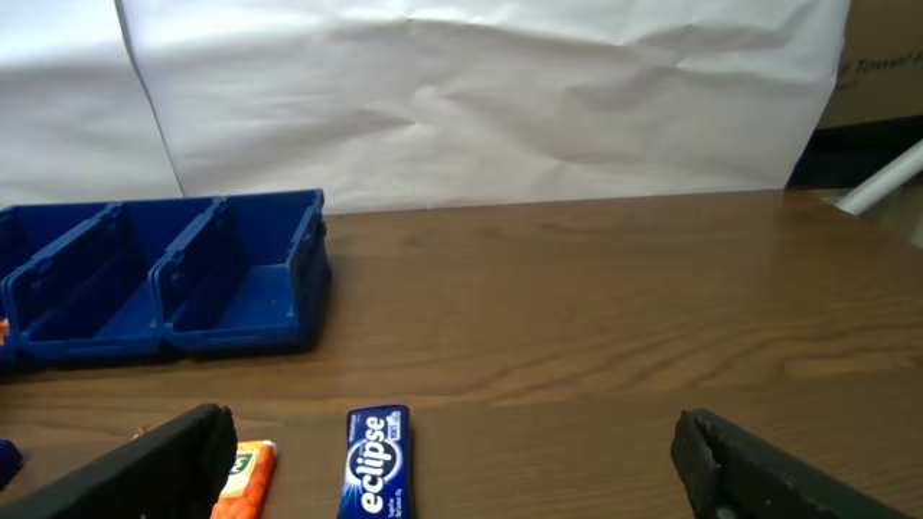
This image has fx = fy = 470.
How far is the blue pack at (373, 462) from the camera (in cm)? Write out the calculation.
Actual size ≈ 3.5 cm
Edges: (346, 462), (410, 462)
Size in pixels = 410 - 346 = 64 px
Depth = focal length * actual size / size in pixels = 470 * 3.5 / 64 = 25.7 cm
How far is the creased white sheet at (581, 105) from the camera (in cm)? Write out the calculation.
Actual size ≈ 79.9 cm
Edges: (155, 105), (822, 105)
Size in pixels = 822 - 155 = 667 px
Depth = focal length * actual size / size in pixels = 470 * 79.9 / 667 = 56.3 cm
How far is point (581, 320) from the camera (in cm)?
40.4
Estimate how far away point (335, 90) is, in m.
0.533
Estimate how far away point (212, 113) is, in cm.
53.1
